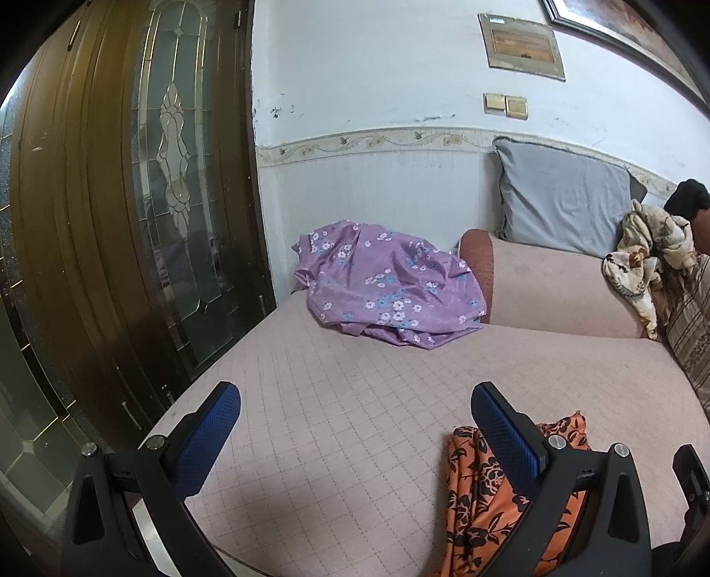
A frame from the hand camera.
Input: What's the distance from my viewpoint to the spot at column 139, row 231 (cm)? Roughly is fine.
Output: 53 cm.
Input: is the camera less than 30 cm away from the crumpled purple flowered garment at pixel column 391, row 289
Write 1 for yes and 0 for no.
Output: 0
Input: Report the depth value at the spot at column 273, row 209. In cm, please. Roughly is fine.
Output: 102 cm or so.
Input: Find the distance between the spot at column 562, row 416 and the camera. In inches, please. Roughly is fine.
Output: 13 in, roughly.
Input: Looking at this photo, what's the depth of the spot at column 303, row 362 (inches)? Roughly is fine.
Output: It's about 21 in away.
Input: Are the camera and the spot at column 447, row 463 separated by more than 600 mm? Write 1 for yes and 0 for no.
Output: 0
